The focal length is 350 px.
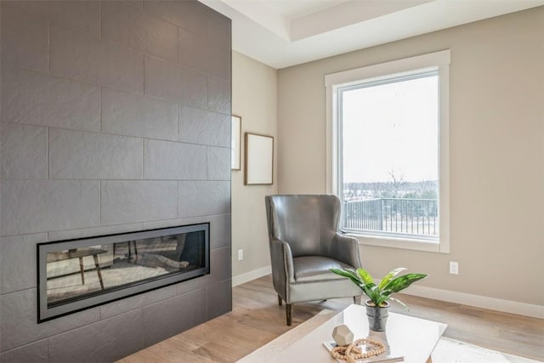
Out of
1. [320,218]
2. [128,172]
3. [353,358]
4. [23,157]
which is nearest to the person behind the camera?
[353,358]

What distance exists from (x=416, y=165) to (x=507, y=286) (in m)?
1.35

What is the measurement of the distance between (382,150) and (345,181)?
56 centimetres

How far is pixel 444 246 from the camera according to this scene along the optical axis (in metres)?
3.34

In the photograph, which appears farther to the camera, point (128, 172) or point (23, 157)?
point (128, 172)

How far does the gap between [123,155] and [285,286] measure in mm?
1557

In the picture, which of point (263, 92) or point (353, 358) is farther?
point (263, 92)

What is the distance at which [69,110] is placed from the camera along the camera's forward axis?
1.99 metres

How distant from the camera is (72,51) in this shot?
2020 millimetres

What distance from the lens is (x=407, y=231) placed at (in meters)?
3.64

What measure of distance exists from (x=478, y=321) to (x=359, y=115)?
233cm

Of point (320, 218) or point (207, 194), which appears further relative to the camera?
point (320, 218)

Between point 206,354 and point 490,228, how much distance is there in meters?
2.63

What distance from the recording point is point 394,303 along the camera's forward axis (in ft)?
10.4

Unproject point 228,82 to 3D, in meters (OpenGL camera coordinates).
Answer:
(-0.39, 0.88, -3.11)

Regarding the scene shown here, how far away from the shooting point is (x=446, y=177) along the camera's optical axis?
3.34m

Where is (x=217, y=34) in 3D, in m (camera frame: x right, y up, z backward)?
(-0.48, 1.27, -3.01)

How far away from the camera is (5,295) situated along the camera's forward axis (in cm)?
175

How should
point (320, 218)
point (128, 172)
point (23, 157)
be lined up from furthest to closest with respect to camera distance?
point (320, 218) → point (128, 172) → point (23, 157)

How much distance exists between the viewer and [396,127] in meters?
3.74

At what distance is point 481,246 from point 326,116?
2086 mm

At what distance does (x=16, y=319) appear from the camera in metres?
1.79

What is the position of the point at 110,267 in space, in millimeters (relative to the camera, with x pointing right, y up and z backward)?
(-1060, -562, -2273)
